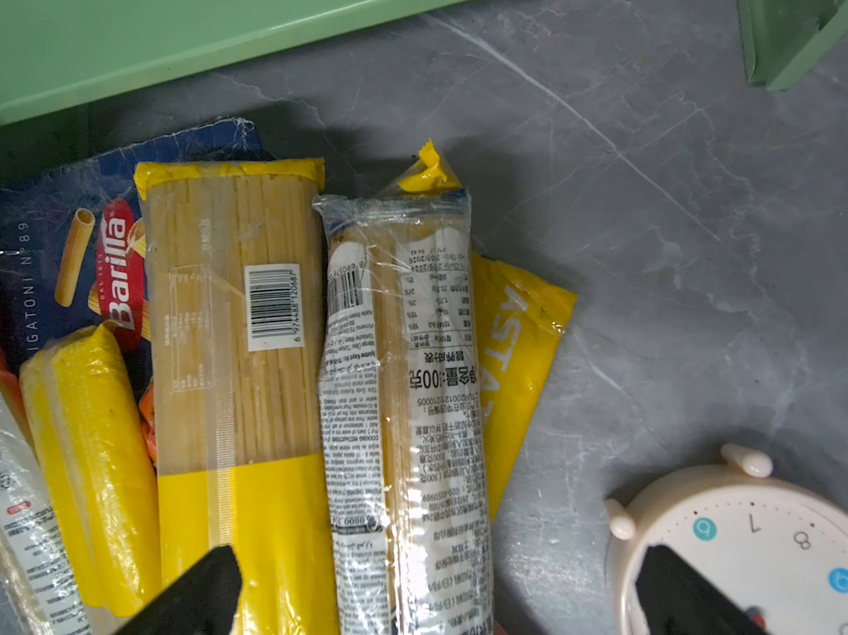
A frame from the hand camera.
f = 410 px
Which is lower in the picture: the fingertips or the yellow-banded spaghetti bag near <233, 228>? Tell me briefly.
The fingertips are lower in the picture.
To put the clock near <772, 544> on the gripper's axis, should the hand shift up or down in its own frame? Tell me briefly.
Move the gripper down.
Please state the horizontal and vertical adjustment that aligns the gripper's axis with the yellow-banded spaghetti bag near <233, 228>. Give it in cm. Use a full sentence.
The horizontal and vertical correction to target the yellow-banded spaghetti bag near <233, 228> is 9.3 cm left and 4.2 cm up.
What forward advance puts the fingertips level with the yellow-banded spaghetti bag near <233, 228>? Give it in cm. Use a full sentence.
Along the tool axis, the yellow-banded spaghetti bag near <233, 228> sits beyond the tool tip by 13.4 cm.
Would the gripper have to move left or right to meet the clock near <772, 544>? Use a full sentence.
To grasp the clock near <772, 544>, the jaws have to slide right.
